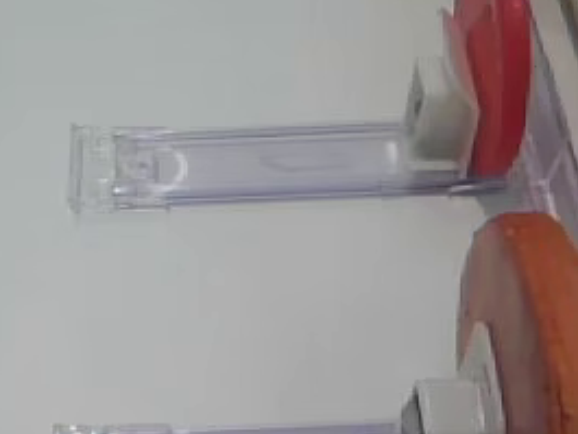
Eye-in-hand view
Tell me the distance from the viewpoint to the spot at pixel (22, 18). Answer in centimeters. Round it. 45 centimeters
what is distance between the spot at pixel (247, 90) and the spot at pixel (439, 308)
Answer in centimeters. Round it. 12 centimeters
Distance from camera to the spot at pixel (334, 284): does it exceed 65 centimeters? no
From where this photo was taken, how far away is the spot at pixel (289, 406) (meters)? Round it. 0.35 meters
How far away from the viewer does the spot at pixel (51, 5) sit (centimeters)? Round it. 46 centimeters
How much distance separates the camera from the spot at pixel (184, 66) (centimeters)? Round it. 44 centimeters
